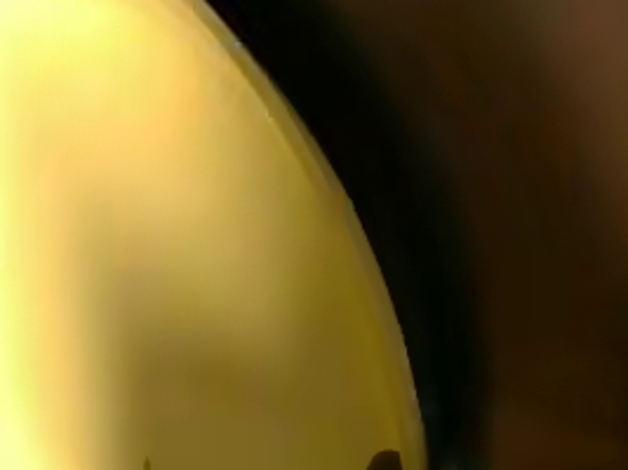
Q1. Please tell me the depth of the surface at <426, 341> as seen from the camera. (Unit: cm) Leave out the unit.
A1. 26.4

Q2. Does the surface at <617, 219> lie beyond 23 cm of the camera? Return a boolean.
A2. True

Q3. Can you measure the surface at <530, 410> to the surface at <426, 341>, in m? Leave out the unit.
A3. 0.049

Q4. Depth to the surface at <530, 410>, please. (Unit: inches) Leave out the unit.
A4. 10.7

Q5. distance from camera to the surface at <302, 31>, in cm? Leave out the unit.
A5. 26.3

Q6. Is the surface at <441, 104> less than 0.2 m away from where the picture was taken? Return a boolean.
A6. False

